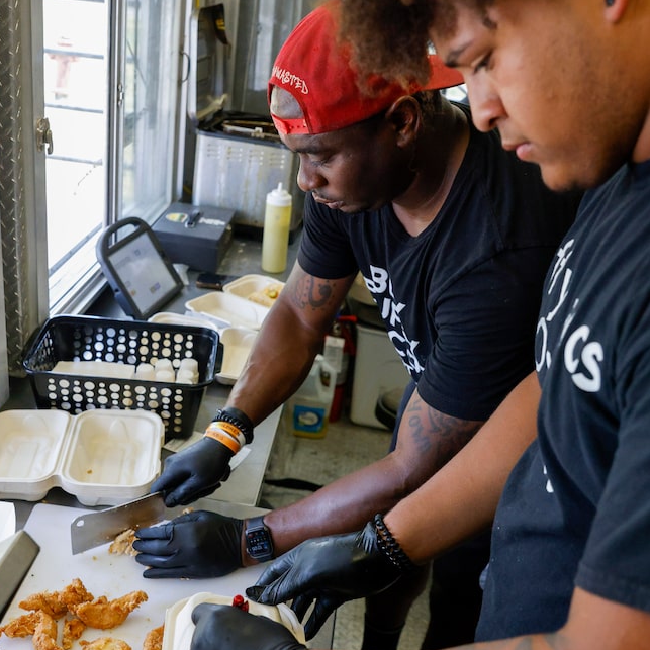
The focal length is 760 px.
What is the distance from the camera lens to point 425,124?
1.44 m

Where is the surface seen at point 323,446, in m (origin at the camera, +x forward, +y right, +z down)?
(3.58, 0.00, 0.57)

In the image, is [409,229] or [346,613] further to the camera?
[346,613]

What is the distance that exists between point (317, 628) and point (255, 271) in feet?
6.13

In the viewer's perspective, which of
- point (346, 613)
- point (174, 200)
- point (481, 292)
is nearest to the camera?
point (481, 292)

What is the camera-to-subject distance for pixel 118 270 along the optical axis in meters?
2.39

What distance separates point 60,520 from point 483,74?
47.9 inches

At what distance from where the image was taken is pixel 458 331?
1.42m

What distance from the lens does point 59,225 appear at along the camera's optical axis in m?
2.70

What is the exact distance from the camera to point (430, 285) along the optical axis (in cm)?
151

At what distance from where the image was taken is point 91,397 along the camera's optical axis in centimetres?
184

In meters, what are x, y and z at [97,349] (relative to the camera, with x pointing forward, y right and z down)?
(2.08, -0.62, 0.07)

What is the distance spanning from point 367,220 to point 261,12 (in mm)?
2474

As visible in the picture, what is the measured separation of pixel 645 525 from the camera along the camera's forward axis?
0.65 metres

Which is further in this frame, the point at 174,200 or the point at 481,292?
the point at 174,200

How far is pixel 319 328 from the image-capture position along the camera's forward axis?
77.6 inches

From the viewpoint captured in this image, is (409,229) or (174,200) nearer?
(409,229)

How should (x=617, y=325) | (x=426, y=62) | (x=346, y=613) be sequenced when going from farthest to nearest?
(x=346, y=613), (x=426, y=62), (x=617, y=325)

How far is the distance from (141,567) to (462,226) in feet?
2.95

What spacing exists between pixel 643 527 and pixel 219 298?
2.16 metres

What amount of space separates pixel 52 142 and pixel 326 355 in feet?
5.69

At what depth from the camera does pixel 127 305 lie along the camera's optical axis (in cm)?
236

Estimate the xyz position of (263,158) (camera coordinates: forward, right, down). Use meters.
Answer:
(3.20, -0.26, -0.70)
